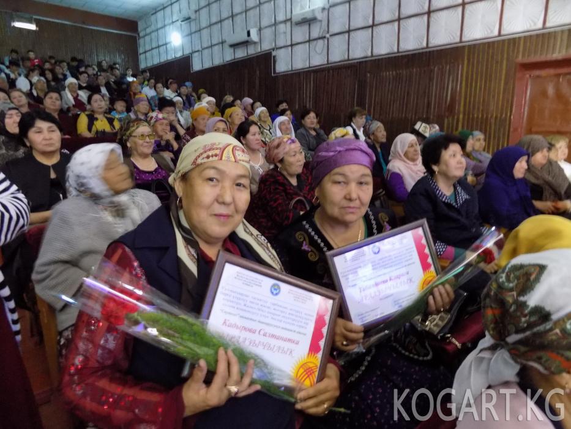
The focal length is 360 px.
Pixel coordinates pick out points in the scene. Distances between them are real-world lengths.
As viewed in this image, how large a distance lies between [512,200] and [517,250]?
7.67 ft

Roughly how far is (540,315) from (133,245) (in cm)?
102

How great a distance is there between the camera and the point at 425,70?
719cm

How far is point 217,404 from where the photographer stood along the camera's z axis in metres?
0.87

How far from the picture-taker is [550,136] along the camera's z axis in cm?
466

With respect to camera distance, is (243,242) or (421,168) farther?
(421,168)

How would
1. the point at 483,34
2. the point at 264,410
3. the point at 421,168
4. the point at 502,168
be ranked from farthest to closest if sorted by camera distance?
the point at 483,34 > the point at 421,168 > the point at 502,168 > the point at 264,410

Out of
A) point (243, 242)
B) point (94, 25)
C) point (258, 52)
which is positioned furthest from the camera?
point (94, 25)

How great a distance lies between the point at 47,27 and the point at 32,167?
16.3m

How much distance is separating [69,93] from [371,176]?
9398 millimetres

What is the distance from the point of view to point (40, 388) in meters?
2.06

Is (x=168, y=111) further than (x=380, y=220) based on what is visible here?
Yes

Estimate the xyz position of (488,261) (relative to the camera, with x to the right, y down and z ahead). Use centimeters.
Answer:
(82, 19, 146)

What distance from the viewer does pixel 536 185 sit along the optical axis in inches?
156

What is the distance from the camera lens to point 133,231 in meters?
1.03

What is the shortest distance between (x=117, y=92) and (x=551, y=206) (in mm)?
11601

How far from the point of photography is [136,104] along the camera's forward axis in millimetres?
7512

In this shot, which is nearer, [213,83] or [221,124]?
[221,124]

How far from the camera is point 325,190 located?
5.70 feet

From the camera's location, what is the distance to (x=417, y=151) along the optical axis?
13.4ft

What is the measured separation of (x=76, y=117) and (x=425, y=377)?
801 cm

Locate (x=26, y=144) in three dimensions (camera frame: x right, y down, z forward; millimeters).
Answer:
(-2121, -573, 2938)

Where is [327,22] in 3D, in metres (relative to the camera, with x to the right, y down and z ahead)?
(0.99, -4.56, 8.56)
